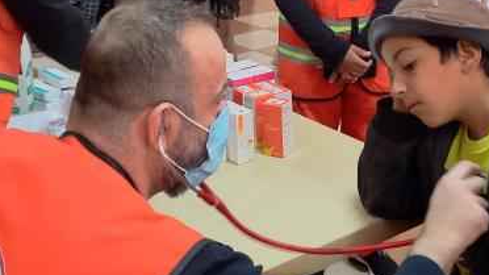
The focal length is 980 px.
Question: Which object, the red stethoscope tubing or the blue surgical face mask located at [212, 149], has more distance to the camera?
Answer: That would be the red stethoscope tubing.

